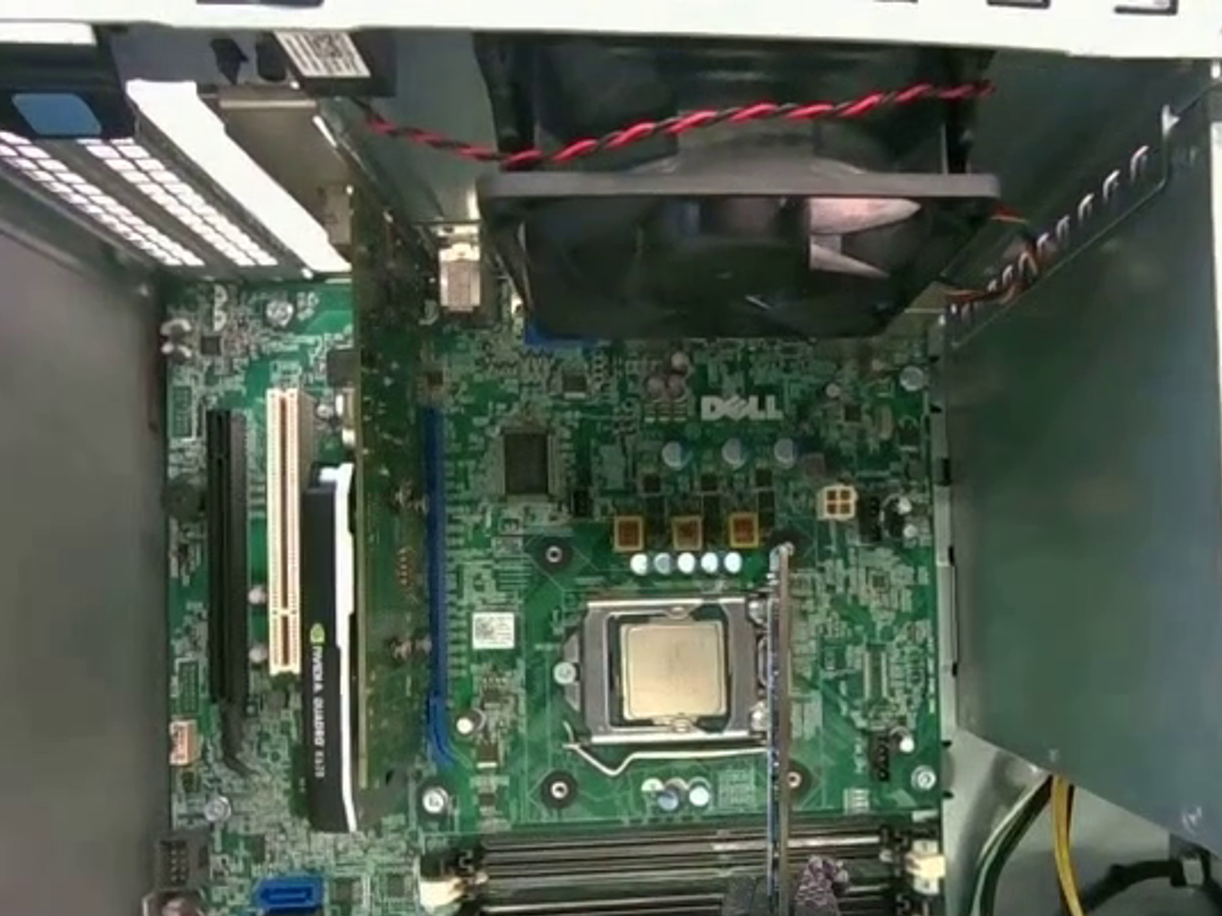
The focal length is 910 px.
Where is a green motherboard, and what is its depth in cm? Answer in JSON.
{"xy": [572, 515], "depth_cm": 28.9}
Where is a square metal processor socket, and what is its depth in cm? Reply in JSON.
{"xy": [672, 661], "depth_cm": 28.7}
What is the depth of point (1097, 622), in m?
0.209
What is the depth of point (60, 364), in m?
0.240
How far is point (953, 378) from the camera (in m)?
0.305
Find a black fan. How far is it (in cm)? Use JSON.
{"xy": [780, 229], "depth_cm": 18.6}
